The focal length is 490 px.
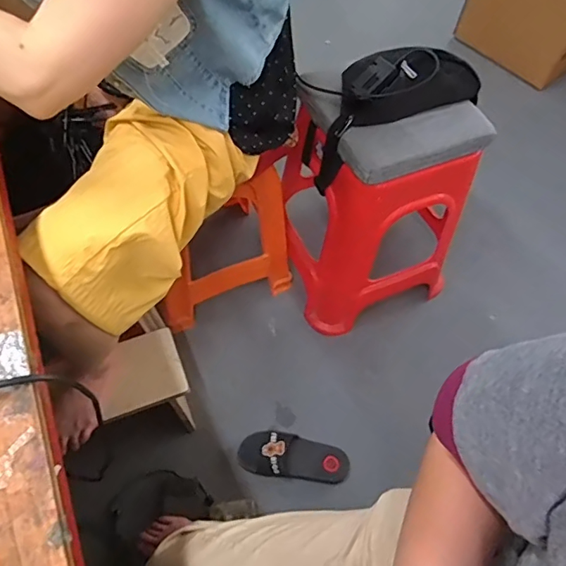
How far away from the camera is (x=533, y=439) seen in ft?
0.830

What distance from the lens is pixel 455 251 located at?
135.4 cm

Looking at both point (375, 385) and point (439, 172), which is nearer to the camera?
point (439, 172)

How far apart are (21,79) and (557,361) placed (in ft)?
1.613

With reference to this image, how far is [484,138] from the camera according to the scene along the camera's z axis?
88.9 centimetres

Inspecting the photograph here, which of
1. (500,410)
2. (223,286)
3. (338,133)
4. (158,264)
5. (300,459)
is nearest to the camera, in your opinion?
(500,410)

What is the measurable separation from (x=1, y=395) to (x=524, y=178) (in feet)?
5.639

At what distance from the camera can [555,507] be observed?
0.750ft

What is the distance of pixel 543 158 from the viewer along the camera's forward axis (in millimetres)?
1719

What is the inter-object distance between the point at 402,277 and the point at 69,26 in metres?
0.882

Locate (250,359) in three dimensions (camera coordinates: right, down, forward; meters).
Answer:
(-0.077, 0.180, 1.146)

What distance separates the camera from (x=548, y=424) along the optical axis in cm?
24.2

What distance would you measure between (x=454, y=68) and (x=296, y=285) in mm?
617

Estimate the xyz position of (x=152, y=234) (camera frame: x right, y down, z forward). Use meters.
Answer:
(-0.161, -0.059, 0.599)

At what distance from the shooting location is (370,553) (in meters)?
0.451

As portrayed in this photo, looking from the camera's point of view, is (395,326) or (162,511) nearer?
(162,511)

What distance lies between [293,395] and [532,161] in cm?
123.4

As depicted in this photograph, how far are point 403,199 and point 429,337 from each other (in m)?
0.425

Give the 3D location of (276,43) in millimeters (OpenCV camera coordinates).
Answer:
(-9, -336, 682)

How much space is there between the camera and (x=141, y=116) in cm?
67.1

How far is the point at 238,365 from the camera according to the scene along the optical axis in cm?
112.8

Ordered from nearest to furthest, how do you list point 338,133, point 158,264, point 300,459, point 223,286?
1. point 158,264
2. point 338,133
3. point 300,459
4. point 223,286

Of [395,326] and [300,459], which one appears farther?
[395,326]
